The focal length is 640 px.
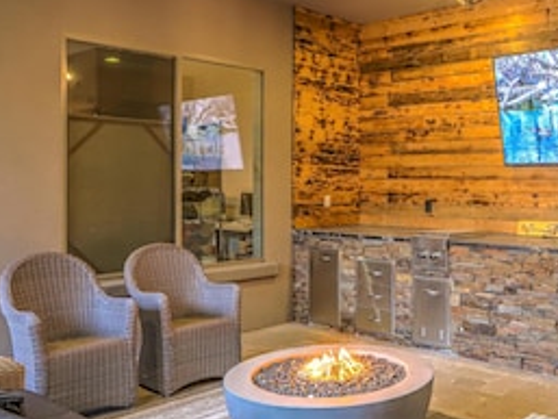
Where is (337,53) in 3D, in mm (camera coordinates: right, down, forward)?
(621, -1597, 6503)

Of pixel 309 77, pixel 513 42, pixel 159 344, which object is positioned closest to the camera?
pixel 159 344

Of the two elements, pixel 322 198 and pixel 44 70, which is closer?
pixel 44 70

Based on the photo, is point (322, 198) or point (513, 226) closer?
point (513, 226)

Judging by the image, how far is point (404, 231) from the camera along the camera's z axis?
5640 millimetres

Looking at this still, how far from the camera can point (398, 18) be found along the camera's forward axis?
6209 millimetres

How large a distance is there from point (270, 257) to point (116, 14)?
7.82 ft

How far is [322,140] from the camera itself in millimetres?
6421

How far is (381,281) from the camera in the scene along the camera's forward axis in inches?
213

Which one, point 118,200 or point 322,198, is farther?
point 322,198

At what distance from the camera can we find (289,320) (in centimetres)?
618

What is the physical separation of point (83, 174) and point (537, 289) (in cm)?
339

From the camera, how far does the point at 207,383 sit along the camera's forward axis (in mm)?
4460

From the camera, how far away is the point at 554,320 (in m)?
4.19

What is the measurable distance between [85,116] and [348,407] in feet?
11.0

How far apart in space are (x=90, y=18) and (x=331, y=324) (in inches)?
123

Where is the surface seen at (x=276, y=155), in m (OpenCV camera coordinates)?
(0.02, -0.50, 6.03)

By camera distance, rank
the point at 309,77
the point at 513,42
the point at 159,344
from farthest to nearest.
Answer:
the point at 309,77 → the point at 513,42 → the point at 159,344

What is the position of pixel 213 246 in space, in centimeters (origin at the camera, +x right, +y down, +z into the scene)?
(-50, 31, 575)

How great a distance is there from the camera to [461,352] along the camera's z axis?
4.82 metres

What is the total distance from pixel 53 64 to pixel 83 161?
0.71 meters

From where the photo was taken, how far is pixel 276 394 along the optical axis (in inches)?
107

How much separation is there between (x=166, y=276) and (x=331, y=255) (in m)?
1.64
